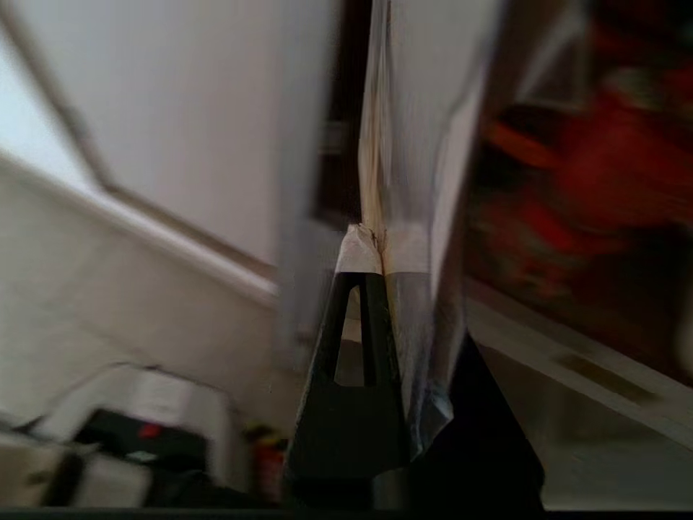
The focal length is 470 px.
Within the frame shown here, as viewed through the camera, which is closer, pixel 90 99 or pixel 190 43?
pixel 190 43

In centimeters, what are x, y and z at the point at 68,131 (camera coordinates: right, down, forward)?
(-60.0, -27.8, 101.5)

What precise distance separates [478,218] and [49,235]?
4.514ft

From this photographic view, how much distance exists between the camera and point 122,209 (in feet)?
4.19

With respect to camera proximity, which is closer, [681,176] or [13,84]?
[681,176]

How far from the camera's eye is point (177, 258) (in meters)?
1.39

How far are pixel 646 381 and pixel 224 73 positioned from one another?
23.73 inches

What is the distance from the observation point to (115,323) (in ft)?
4.27

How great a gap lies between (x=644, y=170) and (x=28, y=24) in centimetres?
91.2

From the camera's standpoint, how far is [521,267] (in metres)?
0.41

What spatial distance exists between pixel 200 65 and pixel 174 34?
49 millimetres

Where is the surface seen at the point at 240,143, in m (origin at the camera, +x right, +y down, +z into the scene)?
(-0.174, -0.192, 0.778)

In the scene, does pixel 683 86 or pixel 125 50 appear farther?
pixel 125 50

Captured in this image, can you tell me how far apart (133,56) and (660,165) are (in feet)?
2.31

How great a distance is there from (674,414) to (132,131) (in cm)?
95.2

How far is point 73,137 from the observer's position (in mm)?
1034

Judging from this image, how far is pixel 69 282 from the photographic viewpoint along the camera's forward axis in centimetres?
133.1

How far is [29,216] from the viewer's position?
54.93 inches

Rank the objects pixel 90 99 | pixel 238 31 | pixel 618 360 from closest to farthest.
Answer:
pixel 618 360
pixel 238 31
pixel 90 99

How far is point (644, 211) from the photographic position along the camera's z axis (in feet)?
0.97

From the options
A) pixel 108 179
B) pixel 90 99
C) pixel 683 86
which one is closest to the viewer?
pixel 683 86

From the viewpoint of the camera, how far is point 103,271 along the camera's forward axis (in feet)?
4.44

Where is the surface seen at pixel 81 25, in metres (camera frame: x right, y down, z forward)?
(-0.393, -0.348, 0.698)
